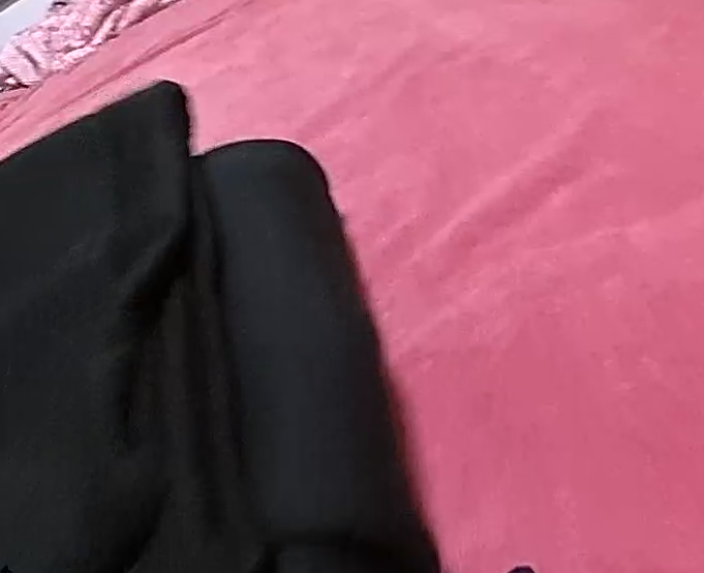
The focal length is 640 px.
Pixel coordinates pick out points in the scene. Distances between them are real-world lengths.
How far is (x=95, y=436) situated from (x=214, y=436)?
0.029m

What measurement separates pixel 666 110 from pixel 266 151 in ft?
0.572

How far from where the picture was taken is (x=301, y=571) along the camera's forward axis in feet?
0.345

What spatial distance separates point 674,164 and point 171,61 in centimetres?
57.1

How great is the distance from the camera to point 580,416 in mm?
149

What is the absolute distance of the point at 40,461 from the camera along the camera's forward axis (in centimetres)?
12.8

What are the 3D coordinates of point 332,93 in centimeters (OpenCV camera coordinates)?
(-0.9, -11.9, 37.9)

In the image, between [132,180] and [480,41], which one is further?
[480,41]

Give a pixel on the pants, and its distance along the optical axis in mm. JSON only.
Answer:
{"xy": [91, 396], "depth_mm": 137}

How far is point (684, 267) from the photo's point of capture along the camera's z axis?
0.176 metres

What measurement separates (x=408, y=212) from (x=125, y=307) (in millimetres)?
121

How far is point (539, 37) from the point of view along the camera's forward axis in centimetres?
35.5

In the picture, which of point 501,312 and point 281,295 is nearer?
point 281,295

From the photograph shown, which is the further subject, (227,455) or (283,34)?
(283,34)

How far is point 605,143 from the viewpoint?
0.791ft

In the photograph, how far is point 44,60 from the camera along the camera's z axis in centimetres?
110.7

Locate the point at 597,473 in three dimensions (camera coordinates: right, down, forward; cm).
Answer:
(5.8, 4.0, 13.5)

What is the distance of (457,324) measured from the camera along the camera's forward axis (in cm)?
18.7
